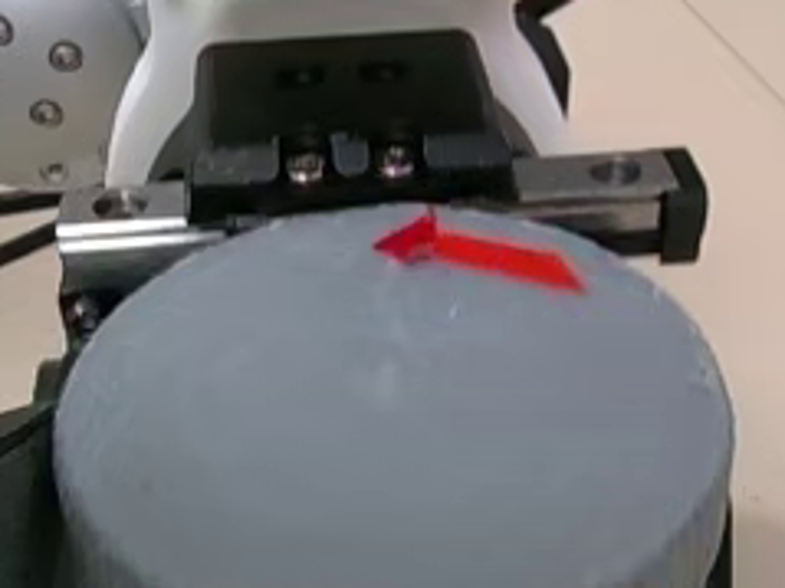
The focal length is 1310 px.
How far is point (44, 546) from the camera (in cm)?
8.9
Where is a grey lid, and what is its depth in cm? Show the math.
Position in the image: (379, 494)
Edges: (57, 471), (727, 471)
Apparent span = 727 - 57 = 670 px
True span: about 4.5 cm
Depth = focal length * true span / apparent span = 1310 * 4.5 / 670 = 8.8 cm
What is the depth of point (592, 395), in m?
0.092
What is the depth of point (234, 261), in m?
0.107
